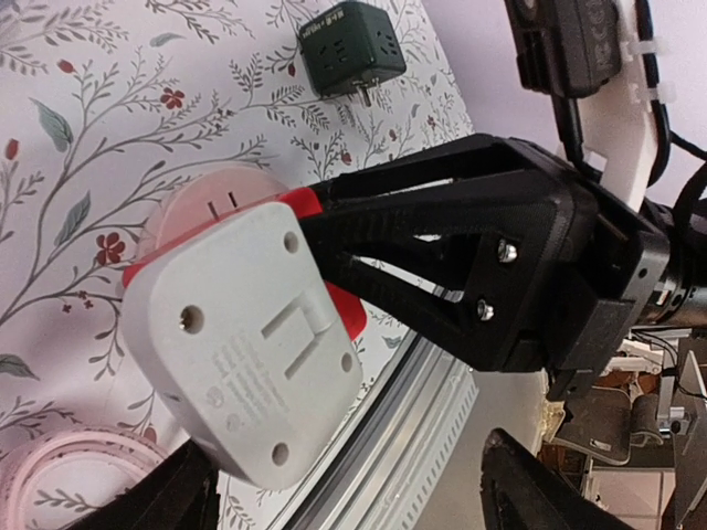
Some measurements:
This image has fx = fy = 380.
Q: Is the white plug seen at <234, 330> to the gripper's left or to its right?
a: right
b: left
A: b
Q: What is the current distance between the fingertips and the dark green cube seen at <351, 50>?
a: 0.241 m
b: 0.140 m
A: a
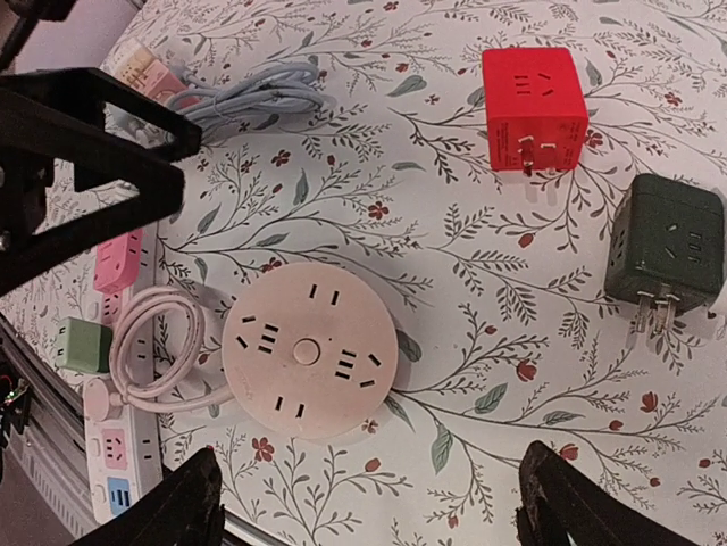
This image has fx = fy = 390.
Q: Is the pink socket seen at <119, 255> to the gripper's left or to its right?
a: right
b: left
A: b
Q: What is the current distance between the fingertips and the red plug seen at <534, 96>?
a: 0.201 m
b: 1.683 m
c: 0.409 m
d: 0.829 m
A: a
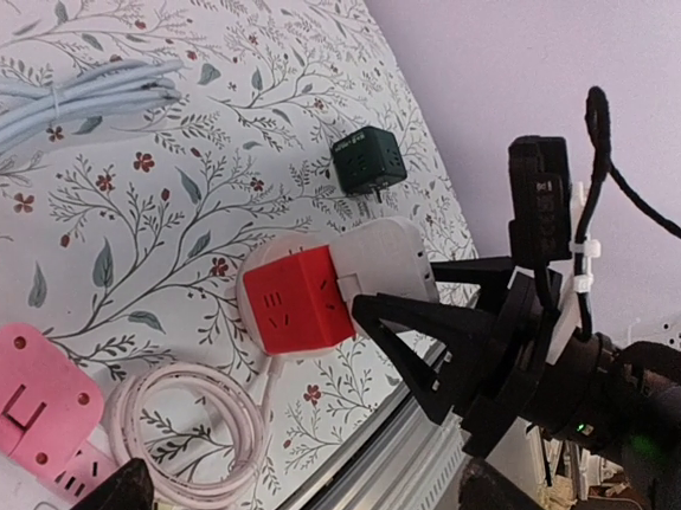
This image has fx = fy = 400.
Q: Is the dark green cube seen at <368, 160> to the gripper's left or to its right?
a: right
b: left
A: a
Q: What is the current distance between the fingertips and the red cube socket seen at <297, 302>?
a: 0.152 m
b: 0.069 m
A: a
